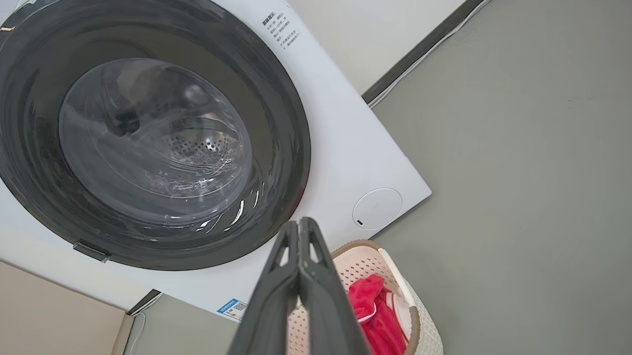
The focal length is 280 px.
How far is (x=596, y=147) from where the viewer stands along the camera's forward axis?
0.481m

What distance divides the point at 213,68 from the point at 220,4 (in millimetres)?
82

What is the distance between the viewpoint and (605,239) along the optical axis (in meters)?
0.407

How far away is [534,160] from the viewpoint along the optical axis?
53.7 cm

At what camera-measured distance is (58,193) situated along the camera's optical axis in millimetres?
438

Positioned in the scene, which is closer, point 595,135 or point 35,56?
point 35,56

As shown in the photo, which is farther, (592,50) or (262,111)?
(592,50)

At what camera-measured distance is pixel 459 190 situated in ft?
1.981

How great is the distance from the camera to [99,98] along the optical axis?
0.406 meters

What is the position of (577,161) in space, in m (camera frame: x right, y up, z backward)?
(0.435, 0.027, -0.488)

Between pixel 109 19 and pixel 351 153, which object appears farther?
pixel 351 153

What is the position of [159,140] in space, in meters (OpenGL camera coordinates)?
(-0.274, 0.065, -0.478)

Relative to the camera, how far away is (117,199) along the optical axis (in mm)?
498

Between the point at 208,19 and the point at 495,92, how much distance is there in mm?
638

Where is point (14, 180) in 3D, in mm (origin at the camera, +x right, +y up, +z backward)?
(-474, -5, -398)

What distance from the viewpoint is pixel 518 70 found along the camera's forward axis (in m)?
0.662

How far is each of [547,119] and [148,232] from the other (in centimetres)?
80.1

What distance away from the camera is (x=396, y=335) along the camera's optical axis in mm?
456

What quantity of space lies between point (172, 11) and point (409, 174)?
47.5cm

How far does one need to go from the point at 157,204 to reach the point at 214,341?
583mm

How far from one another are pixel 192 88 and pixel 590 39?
77.8 cm
